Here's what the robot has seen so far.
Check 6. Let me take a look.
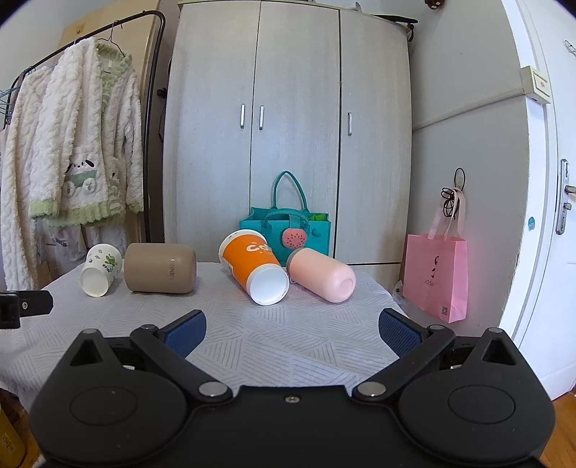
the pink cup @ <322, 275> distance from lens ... 385 mm
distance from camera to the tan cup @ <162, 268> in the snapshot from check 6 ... 347 mm
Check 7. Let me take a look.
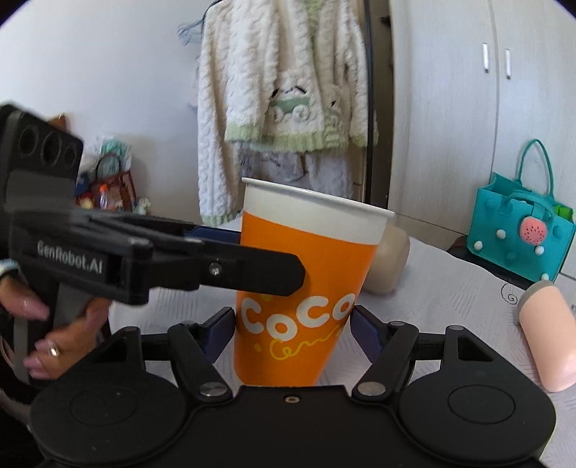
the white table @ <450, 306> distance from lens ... 259 mm
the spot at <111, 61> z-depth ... 830 mm
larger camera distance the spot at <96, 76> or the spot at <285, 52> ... The spot at <96, 76>
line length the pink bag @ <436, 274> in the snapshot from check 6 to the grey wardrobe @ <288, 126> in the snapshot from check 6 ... 767 mm
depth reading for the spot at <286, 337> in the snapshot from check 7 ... 107 mm
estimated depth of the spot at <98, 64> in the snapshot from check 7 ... 796 mm
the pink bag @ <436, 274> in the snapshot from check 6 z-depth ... 812 mm
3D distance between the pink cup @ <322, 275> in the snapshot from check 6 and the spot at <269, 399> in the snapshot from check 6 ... 335 mm
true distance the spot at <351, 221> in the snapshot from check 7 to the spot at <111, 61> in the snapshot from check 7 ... 1473 mm
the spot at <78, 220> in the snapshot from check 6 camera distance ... 616 mm
